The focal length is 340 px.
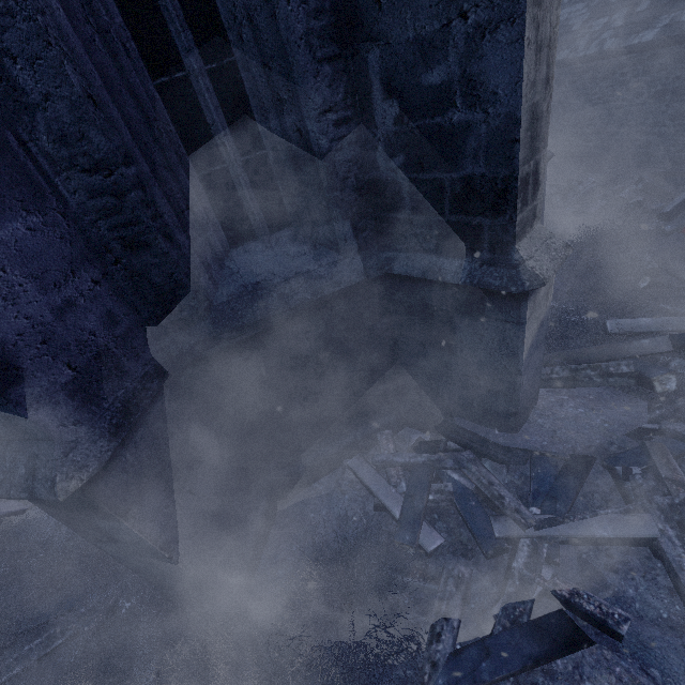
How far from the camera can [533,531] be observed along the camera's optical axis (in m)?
3.12

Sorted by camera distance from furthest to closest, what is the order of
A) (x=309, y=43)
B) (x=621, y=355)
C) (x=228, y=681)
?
(x=621, y=355) → (x=228, y=681) → (x=309, y=43)

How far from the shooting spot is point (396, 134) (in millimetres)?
2615

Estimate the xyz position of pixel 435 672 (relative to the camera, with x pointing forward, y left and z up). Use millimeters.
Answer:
(2543, -687, -2452)

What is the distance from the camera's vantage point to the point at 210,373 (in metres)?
3.00

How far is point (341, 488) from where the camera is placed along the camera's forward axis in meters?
4.05

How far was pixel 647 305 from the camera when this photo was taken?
15.7ft

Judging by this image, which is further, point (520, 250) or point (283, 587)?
point (283, 587)

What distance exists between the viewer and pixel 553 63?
2150 millimetres

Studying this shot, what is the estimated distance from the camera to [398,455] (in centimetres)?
405

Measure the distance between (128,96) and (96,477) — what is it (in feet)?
8.25

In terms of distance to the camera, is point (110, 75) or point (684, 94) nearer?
point (110, 75)

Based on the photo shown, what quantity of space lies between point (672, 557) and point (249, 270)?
13.9 feet

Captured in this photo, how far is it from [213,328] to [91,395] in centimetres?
98

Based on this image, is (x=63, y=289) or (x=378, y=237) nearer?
(x=63, y=289)

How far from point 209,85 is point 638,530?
16.5ft

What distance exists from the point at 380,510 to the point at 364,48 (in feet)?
13.6

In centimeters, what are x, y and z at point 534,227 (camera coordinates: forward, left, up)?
(269, -151, 90)

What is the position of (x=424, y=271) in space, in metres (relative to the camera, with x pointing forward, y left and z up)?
(3.00, -0.72, 0.62)

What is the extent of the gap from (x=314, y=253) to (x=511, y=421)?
2544 millimetres

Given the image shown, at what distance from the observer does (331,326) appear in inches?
134

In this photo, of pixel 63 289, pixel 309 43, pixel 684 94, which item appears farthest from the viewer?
pixel 684 94

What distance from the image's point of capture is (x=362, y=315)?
3.52 meters
